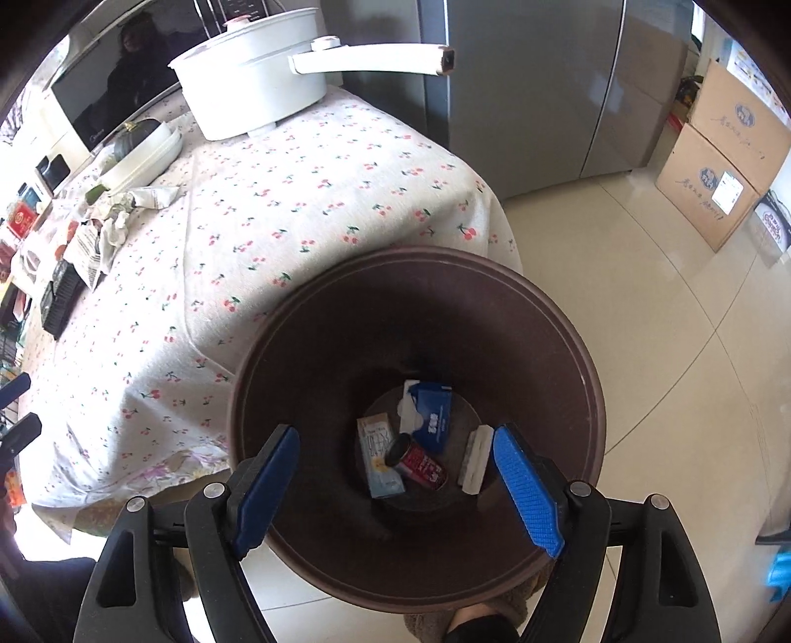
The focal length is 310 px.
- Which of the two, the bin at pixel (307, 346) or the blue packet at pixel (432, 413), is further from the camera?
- the blue packet
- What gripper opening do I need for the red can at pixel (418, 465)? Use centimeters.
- 4.1 cm
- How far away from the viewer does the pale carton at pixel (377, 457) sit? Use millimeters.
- 376 mm
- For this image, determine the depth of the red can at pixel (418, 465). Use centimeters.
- 36.2 cm
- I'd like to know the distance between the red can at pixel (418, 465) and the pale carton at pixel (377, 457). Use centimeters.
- 5.4 cm
